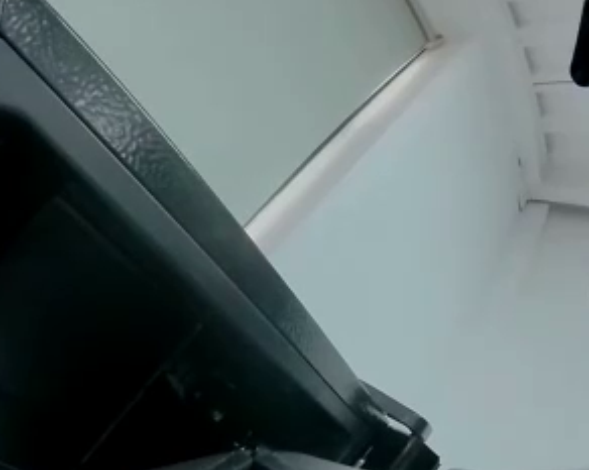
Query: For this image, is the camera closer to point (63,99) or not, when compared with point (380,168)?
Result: yes
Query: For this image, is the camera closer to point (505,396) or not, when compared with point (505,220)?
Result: yes
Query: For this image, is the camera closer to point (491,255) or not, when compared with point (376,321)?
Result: no
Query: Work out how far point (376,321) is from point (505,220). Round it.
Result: 103 cm
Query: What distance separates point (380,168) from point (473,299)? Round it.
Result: 80 cm
